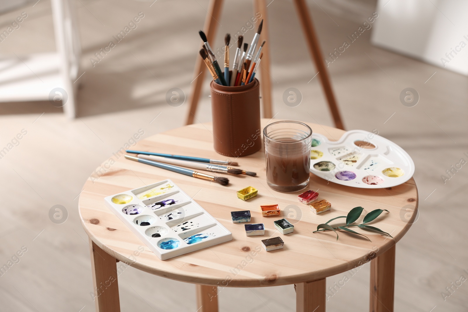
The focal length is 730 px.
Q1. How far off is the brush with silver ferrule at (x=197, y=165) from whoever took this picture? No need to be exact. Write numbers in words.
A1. One hundred twenty centimetres.

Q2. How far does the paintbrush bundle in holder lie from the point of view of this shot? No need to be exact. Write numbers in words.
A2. One hundred nineteen centimetres.

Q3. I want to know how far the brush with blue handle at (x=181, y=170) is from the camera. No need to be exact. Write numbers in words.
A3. One hundred nineteen centimetres.

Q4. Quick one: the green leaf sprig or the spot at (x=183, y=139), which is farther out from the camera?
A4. The spot at (x=183, y=139).

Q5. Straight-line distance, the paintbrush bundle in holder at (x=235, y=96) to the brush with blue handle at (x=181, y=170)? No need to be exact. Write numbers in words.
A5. Fifteen centimetres.

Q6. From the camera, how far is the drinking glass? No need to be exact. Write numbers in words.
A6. One hundred eleven centimetres.

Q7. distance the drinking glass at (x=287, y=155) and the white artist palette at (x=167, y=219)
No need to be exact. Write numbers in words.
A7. Twenty centimetres.

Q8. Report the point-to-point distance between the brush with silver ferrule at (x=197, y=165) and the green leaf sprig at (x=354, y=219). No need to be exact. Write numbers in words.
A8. Twenty-nine centimetres.

